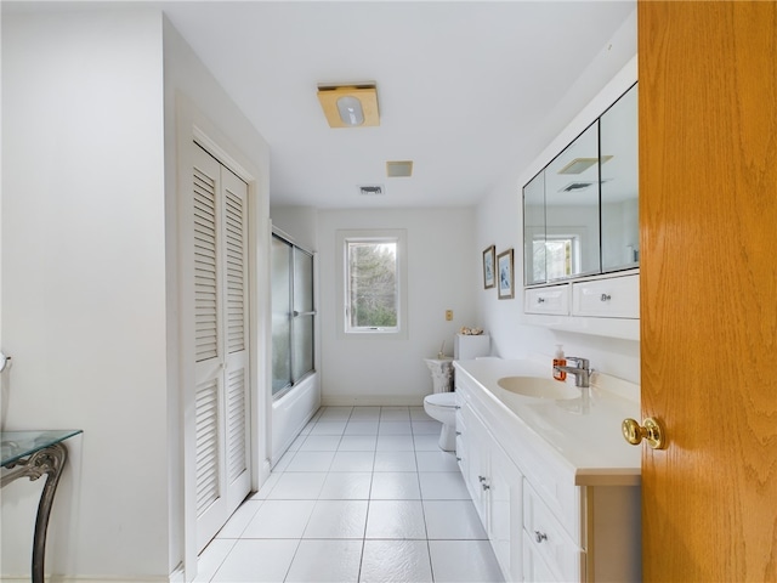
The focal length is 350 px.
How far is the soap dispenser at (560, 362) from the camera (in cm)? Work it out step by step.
Opposite edges: (559, 344), (559, 381)
Physical span: about 18.8 cm
Span in pixels = 381 - 344 = 37 px
Distance from the camera = focal length * physical span / span in pixels = 350 * 18.8 / 37 = 177.8 cm
